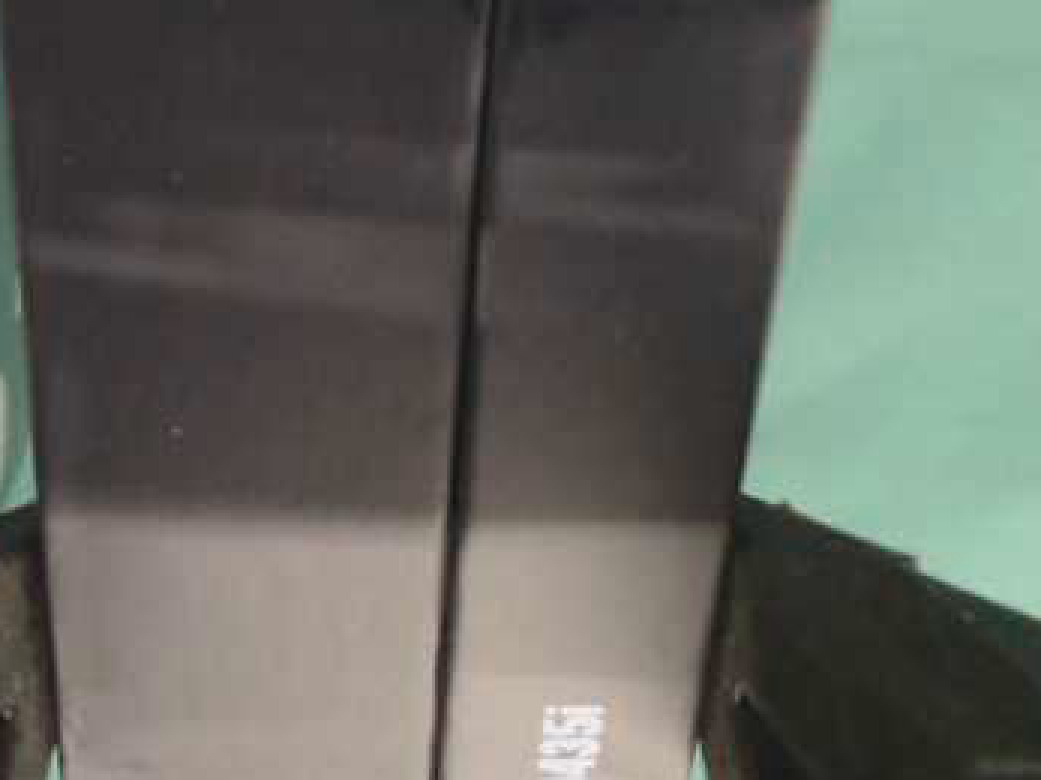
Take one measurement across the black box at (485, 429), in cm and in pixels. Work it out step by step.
Actual size ~ 4.5 cm
Opposite edges: (37, 429), (748, 429)
Size in pixels = 748 - 37 = 711 px
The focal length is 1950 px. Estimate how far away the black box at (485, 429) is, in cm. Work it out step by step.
Depth = focal length * actual size / size in pixels = 1950 * 4.5 / 711 = 12.3 cm
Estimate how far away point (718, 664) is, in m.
0.141
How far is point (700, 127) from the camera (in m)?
0.109
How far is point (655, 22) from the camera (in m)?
0.105
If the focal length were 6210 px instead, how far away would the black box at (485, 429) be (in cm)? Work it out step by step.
Depth = focal length * actual size / size in pixels = 6210 * 4.5 / 711 = 39.3 cm
